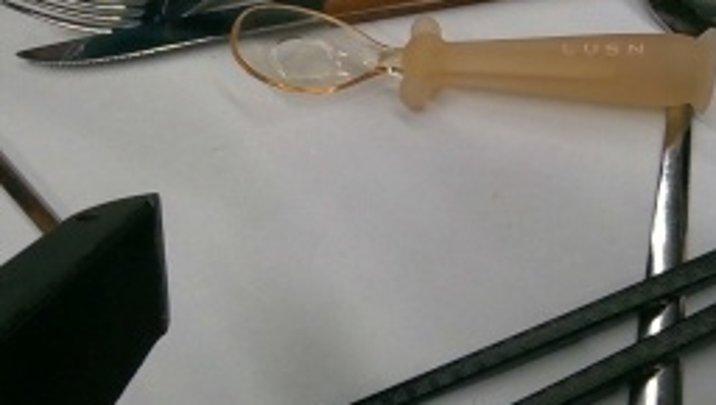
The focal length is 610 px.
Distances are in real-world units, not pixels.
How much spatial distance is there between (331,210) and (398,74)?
1.81 inches

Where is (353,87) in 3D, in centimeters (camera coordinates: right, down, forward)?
(-0.1, -3.3, 17.5)

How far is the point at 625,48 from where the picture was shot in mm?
144

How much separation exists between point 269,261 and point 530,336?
0.062 m

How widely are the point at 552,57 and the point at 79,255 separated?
121 mm

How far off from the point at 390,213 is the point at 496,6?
0.081 m

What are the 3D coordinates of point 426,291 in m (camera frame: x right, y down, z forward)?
(0.015, 0.020, 0.135)

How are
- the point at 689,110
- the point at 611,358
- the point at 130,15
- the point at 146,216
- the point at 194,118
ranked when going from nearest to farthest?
the point at 146,216 < the point at 611,358 < the point at 689,110 < the point at 194,118 < the point at 130,15

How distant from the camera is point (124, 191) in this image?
169 mm

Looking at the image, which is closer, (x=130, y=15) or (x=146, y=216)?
(x=146, y=216)

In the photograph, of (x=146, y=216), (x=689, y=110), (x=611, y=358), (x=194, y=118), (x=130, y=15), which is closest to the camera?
(x=146, y=216)

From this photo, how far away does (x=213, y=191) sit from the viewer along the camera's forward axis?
16.3 cm

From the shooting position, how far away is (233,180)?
0.538 ft

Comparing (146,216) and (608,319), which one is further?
(608,319)

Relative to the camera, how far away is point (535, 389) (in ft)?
0.394

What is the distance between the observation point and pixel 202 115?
0.180m

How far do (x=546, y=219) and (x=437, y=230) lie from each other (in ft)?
0.084

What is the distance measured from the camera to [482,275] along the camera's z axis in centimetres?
13.5

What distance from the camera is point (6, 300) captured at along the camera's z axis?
0.062 meters

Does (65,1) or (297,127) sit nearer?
(297,127)

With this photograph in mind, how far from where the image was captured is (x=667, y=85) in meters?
0.143

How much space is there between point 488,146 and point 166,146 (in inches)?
3.56

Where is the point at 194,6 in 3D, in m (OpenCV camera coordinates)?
(-0.055, -0.066, 0.205)
